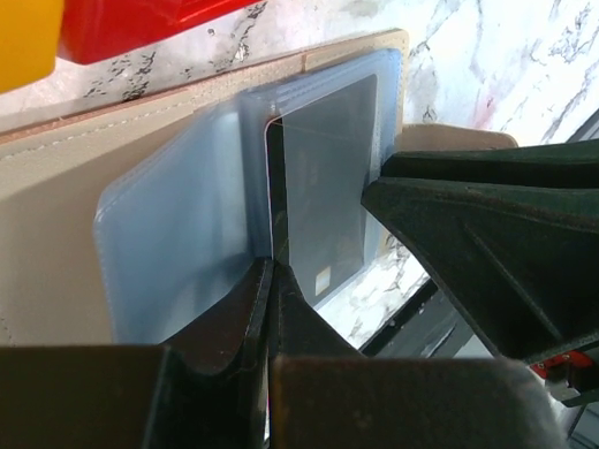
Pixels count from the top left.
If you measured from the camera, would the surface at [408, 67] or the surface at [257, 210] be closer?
surface at [257, 210]
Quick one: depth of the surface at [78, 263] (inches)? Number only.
4.3
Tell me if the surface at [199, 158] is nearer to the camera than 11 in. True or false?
True
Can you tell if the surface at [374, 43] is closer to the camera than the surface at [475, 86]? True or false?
True
